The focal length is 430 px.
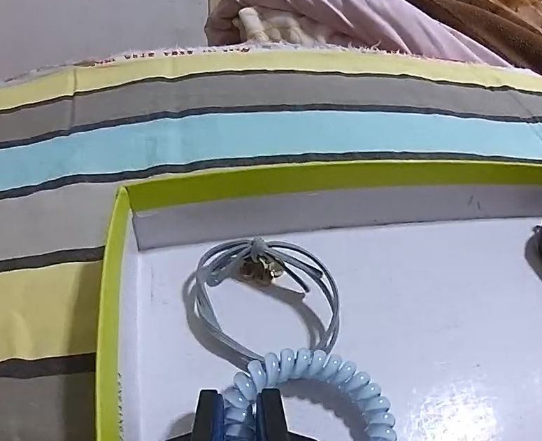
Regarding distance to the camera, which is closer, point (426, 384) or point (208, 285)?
point (426, 384)

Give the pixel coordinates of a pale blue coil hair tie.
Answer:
(359, 396)

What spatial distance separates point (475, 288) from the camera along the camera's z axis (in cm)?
16.9

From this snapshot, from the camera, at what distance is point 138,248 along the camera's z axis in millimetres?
169

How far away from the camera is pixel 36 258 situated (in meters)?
0.166

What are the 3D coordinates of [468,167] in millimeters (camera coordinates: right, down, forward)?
(90, -27, 181)

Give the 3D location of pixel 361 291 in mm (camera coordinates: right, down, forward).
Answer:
(35, 27, 163)

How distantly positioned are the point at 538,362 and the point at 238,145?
0.181 meters

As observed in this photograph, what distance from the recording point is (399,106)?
280mm

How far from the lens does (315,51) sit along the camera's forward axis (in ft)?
1.099

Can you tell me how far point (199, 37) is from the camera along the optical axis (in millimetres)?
1286

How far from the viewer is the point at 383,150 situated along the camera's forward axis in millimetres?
240

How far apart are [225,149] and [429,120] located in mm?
141

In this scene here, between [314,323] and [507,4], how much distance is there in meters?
0.931

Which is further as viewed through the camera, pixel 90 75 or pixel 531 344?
pixel 90 75

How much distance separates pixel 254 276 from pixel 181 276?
0.093 ft

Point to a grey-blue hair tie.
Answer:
(204, 312)

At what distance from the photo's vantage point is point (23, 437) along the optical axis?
0.111m

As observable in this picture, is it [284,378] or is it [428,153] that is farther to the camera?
[428,153]
